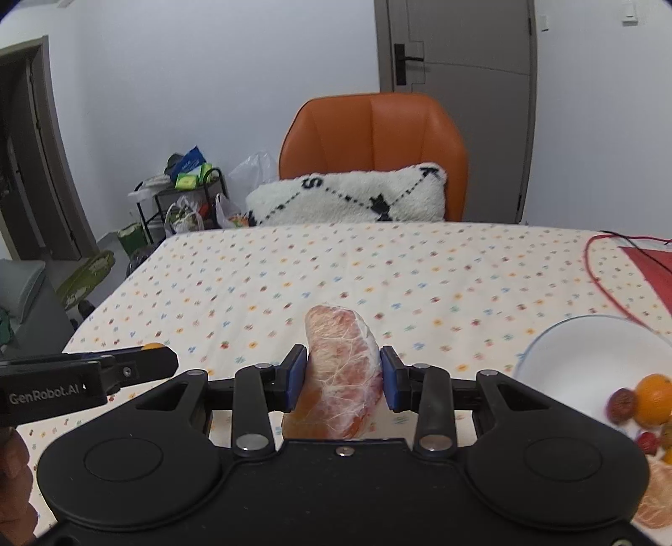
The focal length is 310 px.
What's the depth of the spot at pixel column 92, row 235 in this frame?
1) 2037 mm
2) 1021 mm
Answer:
1
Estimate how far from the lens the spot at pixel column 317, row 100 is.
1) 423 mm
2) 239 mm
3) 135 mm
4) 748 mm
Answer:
4
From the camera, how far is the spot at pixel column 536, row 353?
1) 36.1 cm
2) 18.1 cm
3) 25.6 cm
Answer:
2
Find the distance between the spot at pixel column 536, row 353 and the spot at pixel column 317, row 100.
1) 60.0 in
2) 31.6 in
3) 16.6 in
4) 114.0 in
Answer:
2
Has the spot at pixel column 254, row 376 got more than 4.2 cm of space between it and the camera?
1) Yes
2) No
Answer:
1
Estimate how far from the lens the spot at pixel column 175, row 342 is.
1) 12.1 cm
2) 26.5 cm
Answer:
2
